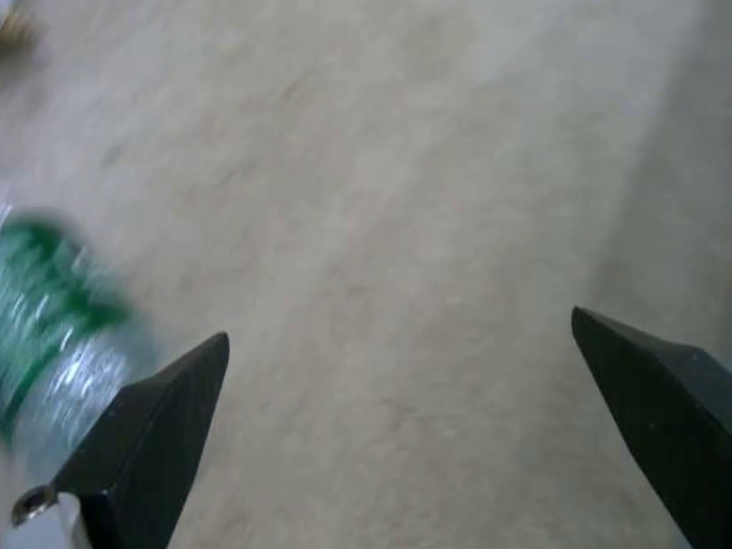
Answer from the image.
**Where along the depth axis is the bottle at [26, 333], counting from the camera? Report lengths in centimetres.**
13.7 cm

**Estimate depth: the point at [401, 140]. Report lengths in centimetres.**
29.2 cm

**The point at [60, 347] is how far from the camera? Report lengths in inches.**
5.5 in

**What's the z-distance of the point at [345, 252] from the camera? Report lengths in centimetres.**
25.4 cm

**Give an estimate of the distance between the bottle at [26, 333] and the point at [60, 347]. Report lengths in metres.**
0.010 m

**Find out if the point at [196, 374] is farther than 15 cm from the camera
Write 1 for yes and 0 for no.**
0

